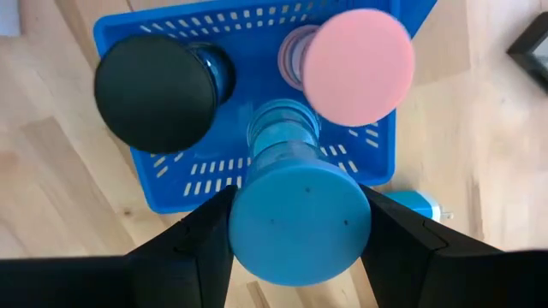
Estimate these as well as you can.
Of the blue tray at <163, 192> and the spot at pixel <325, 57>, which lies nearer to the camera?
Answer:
the spot at pixel <325, 57>
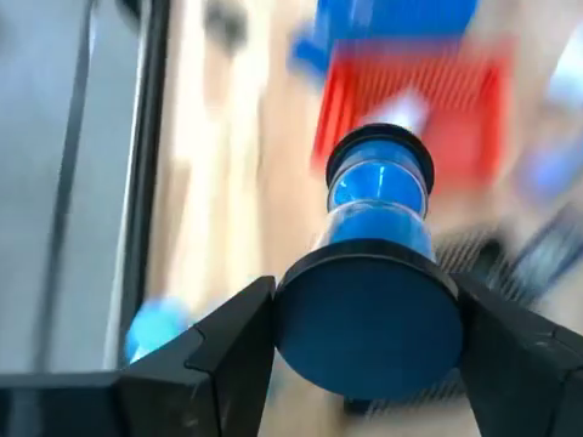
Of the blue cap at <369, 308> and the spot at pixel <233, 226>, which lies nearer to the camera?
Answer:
the blue cap at <369, 308>
